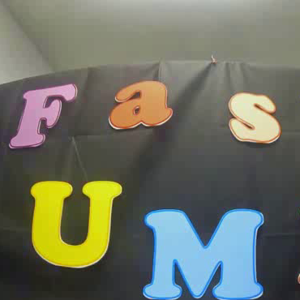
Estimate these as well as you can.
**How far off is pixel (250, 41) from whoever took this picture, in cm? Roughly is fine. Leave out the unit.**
213

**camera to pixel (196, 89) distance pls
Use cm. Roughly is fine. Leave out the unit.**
96

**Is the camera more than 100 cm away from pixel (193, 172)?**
No.

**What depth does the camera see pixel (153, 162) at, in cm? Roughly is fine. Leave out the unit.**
82

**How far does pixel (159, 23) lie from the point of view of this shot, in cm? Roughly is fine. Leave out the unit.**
209

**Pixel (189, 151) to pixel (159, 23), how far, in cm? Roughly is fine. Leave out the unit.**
183

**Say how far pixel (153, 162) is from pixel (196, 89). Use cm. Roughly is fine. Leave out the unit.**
37

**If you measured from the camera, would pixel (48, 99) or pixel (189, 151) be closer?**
pixel (189, 151)

